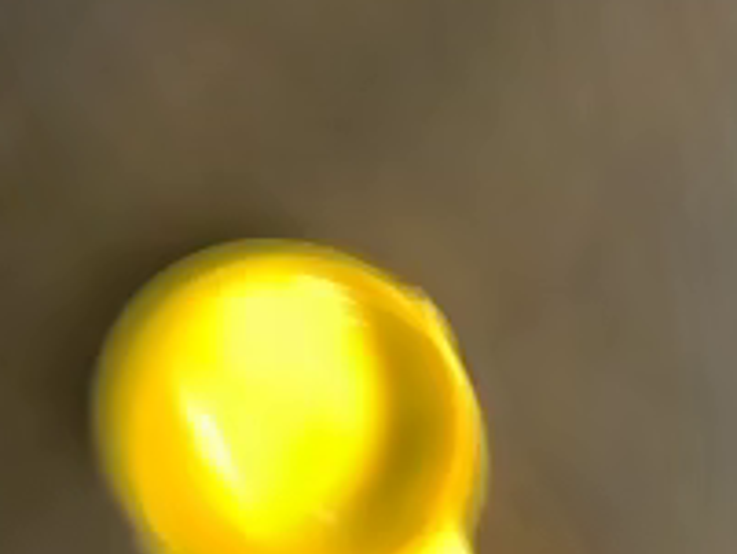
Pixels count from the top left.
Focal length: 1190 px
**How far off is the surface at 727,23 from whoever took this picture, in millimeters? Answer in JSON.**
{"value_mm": 223}

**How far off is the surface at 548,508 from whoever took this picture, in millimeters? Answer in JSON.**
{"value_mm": 232}

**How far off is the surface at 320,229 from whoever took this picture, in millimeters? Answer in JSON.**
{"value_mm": 239}

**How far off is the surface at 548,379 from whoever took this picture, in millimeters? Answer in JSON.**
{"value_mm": 231}

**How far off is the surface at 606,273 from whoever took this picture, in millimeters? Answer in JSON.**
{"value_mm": 229}

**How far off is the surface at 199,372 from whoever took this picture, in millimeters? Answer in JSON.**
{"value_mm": 239}

